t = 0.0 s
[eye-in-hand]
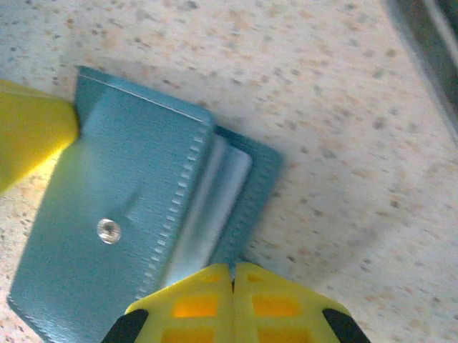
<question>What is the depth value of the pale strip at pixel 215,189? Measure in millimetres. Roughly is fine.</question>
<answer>approximately 97 mm</answer>
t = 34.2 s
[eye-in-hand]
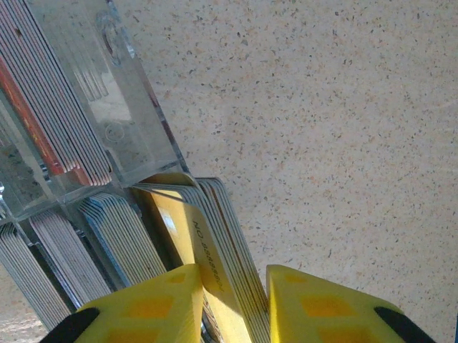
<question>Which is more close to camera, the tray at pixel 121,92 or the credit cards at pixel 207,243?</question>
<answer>the credit cards</answer>
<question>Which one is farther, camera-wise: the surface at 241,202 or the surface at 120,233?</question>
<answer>the surface at 241,202</answer>
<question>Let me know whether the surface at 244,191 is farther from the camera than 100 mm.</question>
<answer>yes</answer>
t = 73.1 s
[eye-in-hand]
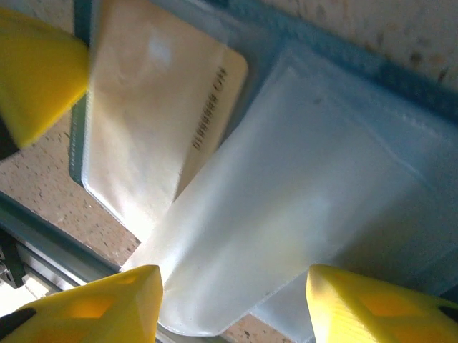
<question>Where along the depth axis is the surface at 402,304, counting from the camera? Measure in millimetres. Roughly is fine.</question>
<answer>approximately 65 mm</answer>
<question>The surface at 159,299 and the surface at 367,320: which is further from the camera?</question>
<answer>the surface at 159,299</answer>
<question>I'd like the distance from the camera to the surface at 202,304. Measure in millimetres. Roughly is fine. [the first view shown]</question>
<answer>approximately 72 mm</answer>
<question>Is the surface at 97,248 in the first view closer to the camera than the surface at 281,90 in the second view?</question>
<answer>yes</answer>
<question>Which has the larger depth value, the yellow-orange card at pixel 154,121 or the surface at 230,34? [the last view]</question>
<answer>the yellow-orange card at pixel 154,121</answer>
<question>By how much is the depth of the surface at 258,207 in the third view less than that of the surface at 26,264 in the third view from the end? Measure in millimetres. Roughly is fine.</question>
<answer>23 mm</answer>
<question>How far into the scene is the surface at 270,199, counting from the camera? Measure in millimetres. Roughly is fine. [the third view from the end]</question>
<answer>approximately 104 mm</answer>
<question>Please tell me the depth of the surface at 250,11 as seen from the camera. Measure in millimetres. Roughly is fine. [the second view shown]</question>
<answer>approximately 205 mm</answer>
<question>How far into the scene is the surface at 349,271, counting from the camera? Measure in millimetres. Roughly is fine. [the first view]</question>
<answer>approximately 100 mm</answer>
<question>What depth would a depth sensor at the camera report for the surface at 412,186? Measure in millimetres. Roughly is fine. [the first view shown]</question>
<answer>approximately 92 mm</answer>
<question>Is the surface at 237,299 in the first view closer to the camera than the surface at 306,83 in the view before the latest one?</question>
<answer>yes</answer>
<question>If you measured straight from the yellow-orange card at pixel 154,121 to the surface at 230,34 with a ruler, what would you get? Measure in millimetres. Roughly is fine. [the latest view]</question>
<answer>approximately 39 mm</answer>
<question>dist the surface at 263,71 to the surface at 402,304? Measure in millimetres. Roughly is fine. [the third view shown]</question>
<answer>approximately 66 mm</answer>
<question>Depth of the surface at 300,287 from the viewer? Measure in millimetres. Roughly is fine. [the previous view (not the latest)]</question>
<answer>approximately 73 mm</answer>
